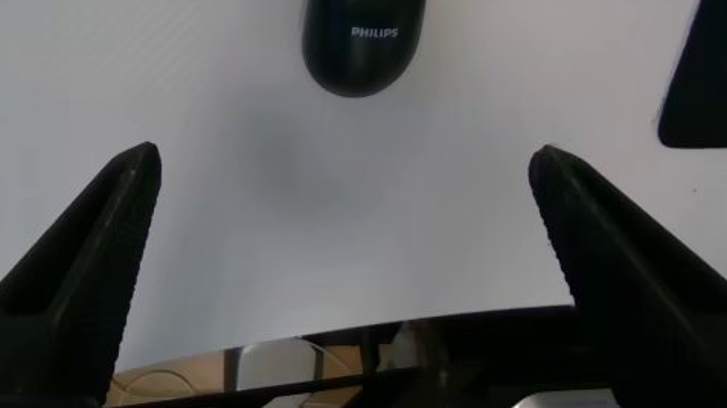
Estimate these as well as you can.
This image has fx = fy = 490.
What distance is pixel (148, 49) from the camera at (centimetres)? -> 22.0 cm
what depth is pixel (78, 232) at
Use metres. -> 0.085 m
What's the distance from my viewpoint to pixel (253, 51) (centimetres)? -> 23.2 cm
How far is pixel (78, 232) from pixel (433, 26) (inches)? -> 8.1 in
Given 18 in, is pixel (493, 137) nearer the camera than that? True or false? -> true
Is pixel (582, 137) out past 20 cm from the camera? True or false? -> true
